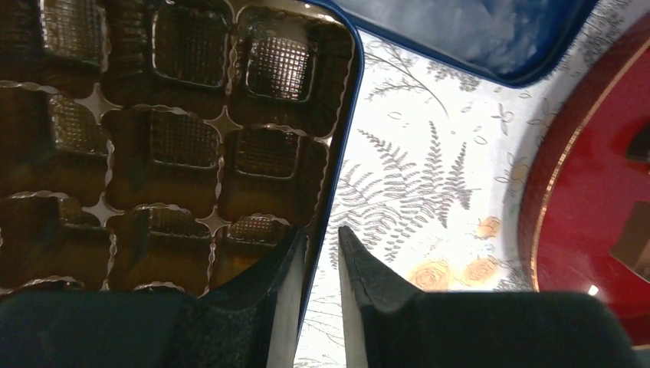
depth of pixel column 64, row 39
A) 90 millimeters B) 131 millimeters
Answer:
B) 131 millimeters
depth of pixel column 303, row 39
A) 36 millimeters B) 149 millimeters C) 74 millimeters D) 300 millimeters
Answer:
B) 149 millimeters
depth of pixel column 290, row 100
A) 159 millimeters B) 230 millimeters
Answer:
A) 159 millimeters
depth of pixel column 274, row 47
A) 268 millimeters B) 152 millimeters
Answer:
B) 152 millimeters
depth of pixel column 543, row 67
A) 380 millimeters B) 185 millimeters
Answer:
B) 185 millimeters
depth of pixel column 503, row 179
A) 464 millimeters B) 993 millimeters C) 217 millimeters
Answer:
C) 217 millimeters
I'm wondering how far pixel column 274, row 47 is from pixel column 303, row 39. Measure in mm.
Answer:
14 millimeters
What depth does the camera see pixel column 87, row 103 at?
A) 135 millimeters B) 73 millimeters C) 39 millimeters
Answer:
A) 135 millimeters
